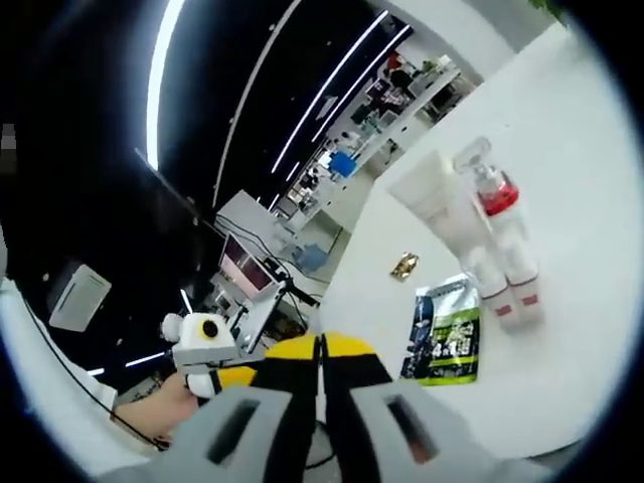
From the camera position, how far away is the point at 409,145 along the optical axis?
6.560 ft

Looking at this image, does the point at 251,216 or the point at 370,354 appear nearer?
the point at 370,354

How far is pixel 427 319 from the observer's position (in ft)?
0.85

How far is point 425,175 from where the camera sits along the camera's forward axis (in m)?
0.15

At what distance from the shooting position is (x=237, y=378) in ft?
0.41

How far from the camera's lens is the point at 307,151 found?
18.306 feet

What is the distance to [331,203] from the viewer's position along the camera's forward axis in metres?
3.05

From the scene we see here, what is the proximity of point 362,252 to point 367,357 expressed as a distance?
1.952 feet

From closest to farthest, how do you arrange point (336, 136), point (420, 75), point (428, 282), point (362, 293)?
point (428, 282)
point (362, 293)
point (420, 75)
point (336, 136)

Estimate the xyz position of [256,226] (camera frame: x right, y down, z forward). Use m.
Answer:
(-1.437, -0.301, 4.572)

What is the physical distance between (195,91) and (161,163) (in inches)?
42.32

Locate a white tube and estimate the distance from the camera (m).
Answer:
(438, 206), 0.156 m

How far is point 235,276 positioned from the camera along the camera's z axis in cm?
83.9

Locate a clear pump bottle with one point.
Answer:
(500, 226)

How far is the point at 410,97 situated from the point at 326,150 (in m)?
2.91

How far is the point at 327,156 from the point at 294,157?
940 mm

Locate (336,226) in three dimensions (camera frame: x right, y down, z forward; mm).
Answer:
(311, -260, 4069)

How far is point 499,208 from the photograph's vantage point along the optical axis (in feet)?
0.39

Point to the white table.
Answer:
[564, 332]

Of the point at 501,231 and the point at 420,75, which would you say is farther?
the point at 420,75
